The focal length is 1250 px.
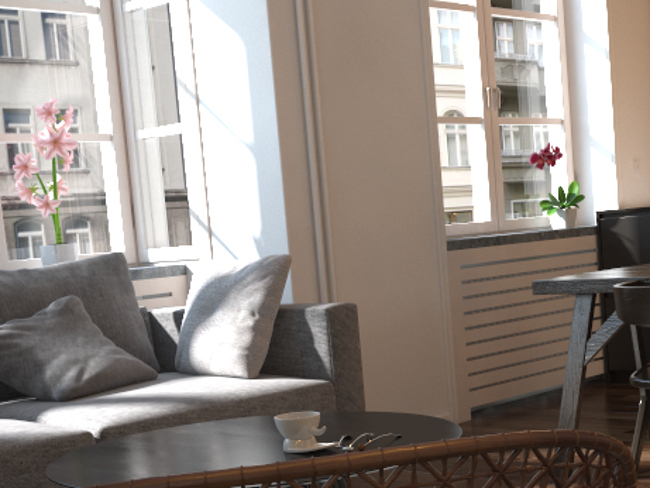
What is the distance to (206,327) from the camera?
14.0ft

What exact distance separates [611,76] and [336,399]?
307cm

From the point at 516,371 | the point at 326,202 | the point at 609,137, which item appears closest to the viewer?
the point at 326,202

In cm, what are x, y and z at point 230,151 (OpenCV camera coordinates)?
(-37, -36, 502)

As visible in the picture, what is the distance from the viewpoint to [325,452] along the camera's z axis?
240 centimetres

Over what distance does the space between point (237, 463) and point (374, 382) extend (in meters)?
2.80

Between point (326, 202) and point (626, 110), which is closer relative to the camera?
point (326, 202)

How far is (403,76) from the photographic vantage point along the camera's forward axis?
5.35m

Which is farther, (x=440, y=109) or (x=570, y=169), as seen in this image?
(x=440, y=109)

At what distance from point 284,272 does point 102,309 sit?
71 centimetres

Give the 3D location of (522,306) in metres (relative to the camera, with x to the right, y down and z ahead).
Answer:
(0.93, 0.30, 5.87)

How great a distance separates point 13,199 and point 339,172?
49281 mm

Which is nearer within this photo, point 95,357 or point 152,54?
point 95,357

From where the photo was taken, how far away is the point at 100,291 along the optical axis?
4.53m

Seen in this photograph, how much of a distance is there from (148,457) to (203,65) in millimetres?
2829

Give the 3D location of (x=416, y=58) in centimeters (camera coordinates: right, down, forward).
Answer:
(39, -78, 542)

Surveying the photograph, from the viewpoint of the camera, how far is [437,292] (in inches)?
214

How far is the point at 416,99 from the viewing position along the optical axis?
5.40 m

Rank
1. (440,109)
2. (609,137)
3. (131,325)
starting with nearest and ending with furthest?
(131,325) → (609,137) → (440,109)

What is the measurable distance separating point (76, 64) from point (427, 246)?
4991 centimetres

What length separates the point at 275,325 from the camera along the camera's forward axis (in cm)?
432

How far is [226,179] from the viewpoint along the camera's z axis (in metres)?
5.05

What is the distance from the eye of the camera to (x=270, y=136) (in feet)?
15.9
